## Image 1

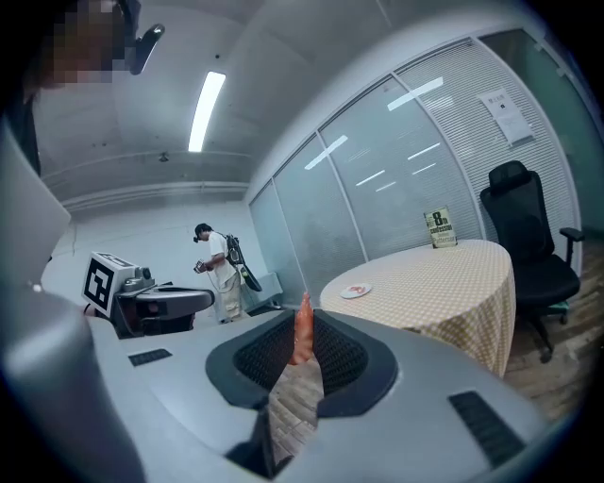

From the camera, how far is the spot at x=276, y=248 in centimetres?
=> Roughly 255 cm.
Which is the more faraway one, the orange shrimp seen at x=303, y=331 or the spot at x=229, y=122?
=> The spot at x=229, y=122 is further away.
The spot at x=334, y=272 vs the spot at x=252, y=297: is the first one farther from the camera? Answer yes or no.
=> no
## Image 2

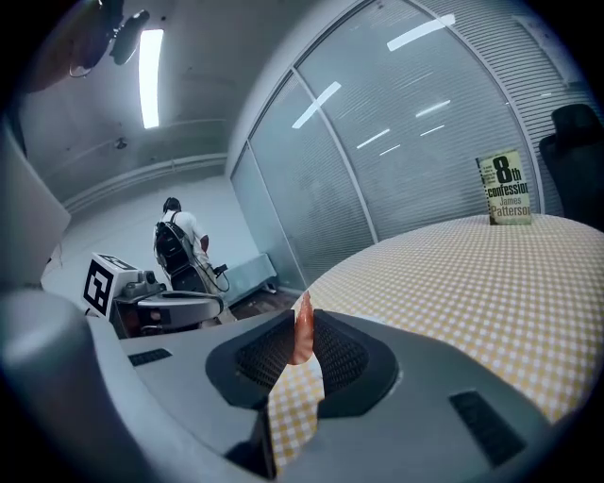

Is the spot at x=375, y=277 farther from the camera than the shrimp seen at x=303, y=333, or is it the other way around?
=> The spot at x=375, y=277 sits farther back.
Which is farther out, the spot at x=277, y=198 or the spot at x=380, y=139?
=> The spot at x=277, y=198 is more distant.
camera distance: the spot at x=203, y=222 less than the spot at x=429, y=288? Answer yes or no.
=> no
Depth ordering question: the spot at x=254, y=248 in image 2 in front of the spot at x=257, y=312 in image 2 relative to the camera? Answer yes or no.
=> no
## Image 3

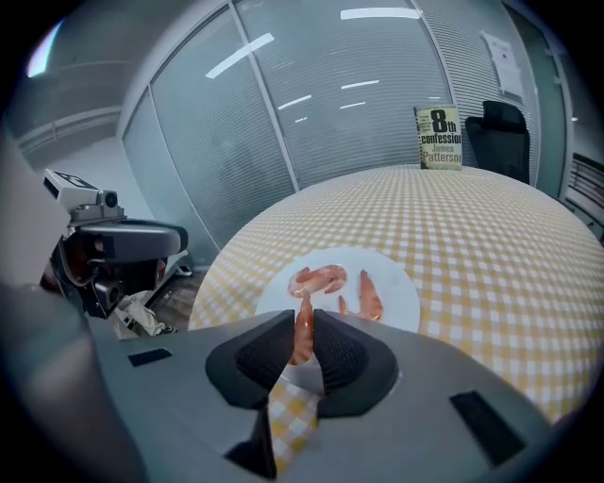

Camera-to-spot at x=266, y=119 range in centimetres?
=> Roughly 70 cm from the viewpoint.
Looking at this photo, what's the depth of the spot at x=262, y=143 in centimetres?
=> Its depth is about 79 cm.
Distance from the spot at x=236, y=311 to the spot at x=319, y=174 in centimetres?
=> Around 87 cm, point to point.
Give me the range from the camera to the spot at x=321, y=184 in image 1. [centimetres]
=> Around 167 cm.
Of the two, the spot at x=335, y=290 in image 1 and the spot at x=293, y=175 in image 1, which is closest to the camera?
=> Going with the spot at x=335, y=290 in image 1.
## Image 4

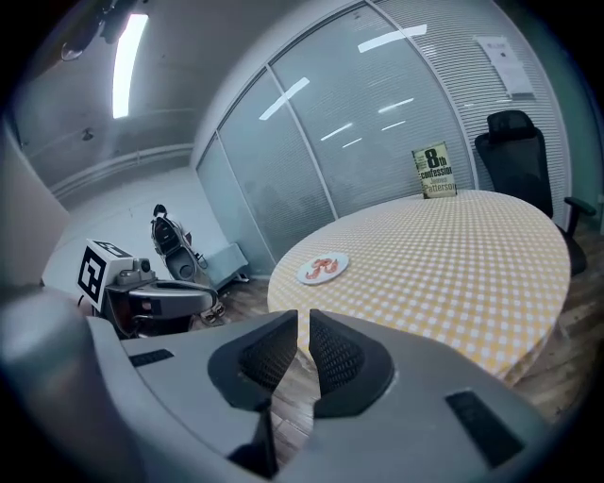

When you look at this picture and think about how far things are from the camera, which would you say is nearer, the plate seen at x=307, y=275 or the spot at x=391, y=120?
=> The plate seen at x=307, y=275.
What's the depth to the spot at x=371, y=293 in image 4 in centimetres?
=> Its depth is about 24 cm.
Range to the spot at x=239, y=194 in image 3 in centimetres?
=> Estimated at 103 cm.
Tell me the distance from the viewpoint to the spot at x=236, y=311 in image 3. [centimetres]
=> It's roughly 16 cm from the lens.
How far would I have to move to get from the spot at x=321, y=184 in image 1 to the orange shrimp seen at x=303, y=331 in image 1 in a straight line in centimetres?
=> Estimated: 176 cm.
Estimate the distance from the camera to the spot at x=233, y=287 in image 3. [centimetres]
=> It's 20 cm away.
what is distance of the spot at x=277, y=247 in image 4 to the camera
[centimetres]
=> 181 cm, roughly.
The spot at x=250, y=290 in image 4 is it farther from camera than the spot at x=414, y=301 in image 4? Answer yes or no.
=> yes
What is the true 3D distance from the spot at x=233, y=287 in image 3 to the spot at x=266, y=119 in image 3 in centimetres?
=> Around 97 cm, point to point.
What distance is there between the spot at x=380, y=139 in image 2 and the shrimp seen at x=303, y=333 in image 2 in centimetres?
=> Estimated: 103 cm.
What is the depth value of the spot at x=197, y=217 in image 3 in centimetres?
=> I'd estimate 128 cm.
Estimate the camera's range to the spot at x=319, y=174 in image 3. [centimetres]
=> Looks like 83 cm.
